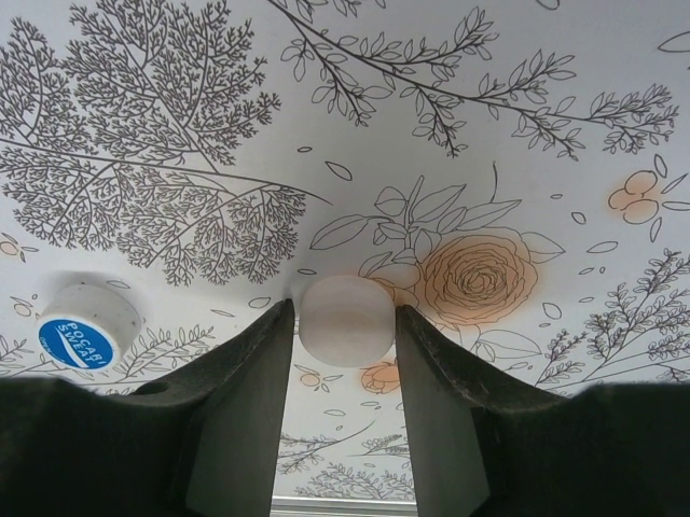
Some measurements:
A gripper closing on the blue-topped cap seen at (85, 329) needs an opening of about 2.8 cm.
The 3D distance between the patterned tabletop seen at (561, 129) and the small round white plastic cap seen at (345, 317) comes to 8.2 cm.
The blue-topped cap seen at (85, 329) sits 13.9 cm from the camera.
